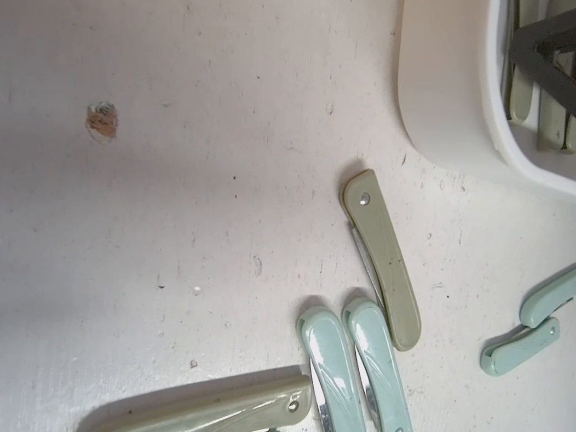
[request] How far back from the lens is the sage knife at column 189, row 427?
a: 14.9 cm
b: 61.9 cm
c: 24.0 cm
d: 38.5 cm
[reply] a
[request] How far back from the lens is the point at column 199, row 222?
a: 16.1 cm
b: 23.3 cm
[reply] a
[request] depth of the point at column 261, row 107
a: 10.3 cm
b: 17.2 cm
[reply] b
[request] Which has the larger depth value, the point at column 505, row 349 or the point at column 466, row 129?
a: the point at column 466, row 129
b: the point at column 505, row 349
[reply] b
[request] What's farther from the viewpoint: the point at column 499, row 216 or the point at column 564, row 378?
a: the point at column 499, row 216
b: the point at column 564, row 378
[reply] b
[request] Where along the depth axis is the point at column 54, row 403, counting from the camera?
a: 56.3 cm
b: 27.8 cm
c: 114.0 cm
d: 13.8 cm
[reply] d
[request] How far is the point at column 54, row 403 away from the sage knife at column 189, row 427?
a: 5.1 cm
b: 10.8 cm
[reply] a
